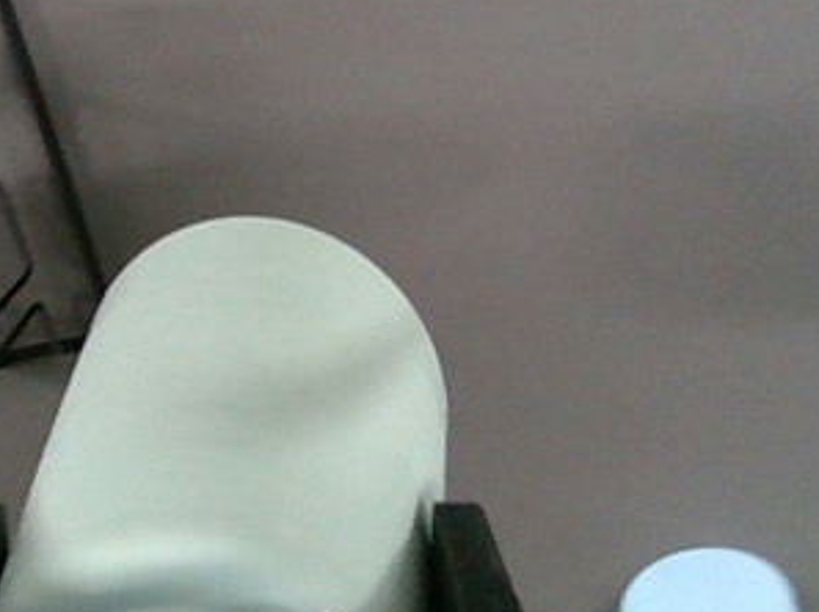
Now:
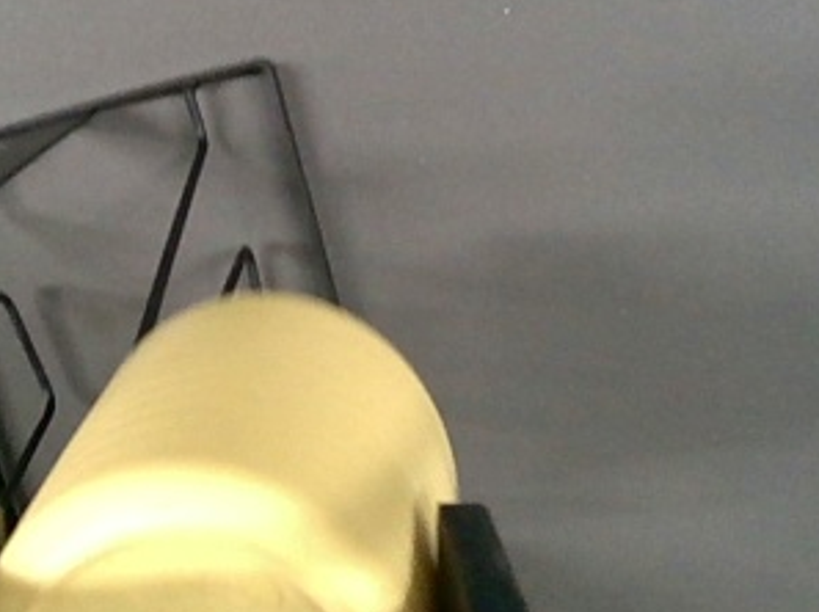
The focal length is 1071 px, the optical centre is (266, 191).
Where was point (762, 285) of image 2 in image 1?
[347, 11]
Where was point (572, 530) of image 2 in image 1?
[213, 216]
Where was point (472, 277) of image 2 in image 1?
[116, 3]
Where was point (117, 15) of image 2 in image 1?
out of view
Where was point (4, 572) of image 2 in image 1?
moved
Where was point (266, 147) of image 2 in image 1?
out of view
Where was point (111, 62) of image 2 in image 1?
out of view
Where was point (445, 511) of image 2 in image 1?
on the gripper
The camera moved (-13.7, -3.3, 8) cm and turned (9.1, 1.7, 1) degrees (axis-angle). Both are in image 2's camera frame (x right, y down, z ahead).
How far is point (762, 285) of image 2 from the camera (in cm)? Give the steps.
Same point in image 1: (347, 11)
Lens distortion: small
With the camera's turn undone = (347, 11) rotated by (-9.1, -1.7, -1) degrees = (313, 182)
Disparity in x = 313 - 762 = -449 px
Pixels from centre = 313 - 266 = 47 px
Depth = (focal length * move right - pixels from centre * move ahead) / disparity = (1071 * (-13.7) - 47 * 8) / (-449) = (-14672.7 - 376) / (-449) = -15048.7 / (-449) = 33.5 cm
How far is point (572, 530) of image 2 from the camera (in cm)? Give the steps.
Same point in image 1: (213, 216)
Lens distortion: small
With the camera's turn undone = (213, 216) rotated by (-9.1, -1.7, -1) degrees = (182, 390)
Disparity in x = 182 - 572 = -390 px
Pixels from centre = 182 - 266 = -84 px
Depth = (focal length * move right - pixels from centre * move ahead) / disparity = (1071 * (-13.7) - (-84) * 8) / (-390) = (-14672.7 - (-672)) / (-390) = -14000.7 / (-390) = 35.9 cm
